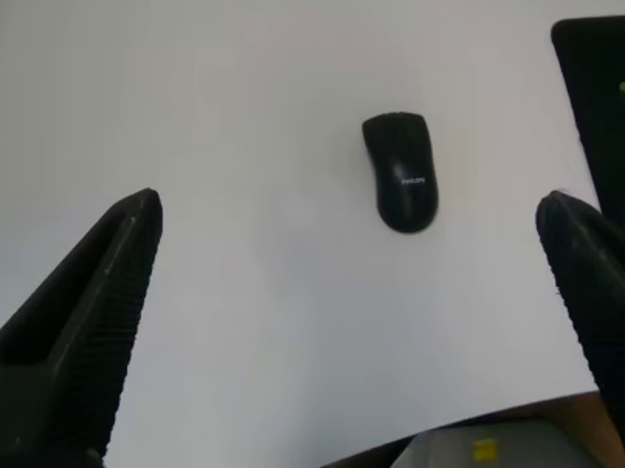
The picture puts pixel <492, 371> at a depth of 42.1cm.
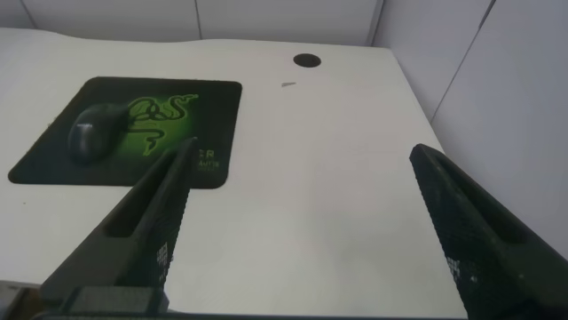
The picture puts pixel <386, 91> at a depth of 54.2cm.
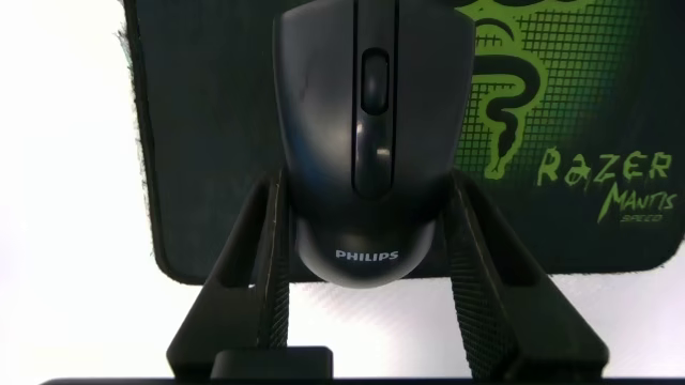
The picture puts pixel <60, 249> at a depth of 15.6cm.
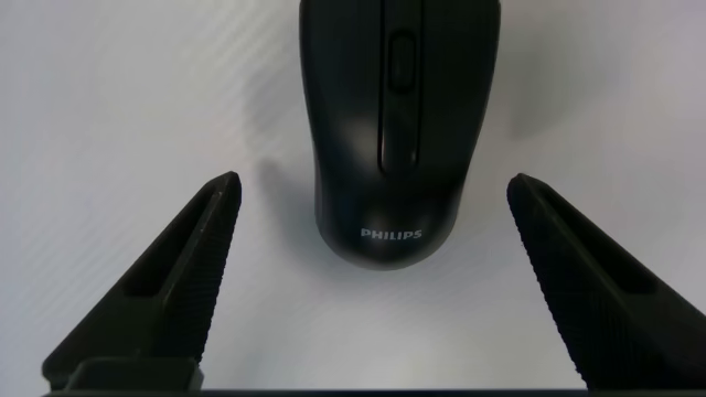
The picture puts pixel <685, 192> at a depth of 14.9cm.
